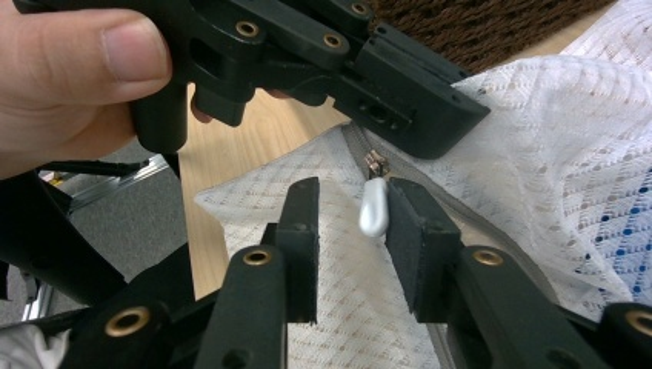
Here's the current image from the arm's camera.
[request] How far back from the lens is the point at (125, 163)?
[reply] About 127.0 centimetres
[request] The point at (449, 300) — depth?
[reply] About 8.2 centimetres
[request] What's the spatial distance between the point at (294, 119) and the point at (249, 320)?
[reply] About 20.2 centimetres
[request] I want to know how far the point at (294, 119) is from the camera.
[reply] About 25.0 centimetres
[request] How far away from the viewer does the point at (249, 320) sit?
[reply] About 6.4 centimetres
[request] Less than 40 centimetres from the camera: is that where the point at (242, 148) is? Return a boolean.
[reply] True
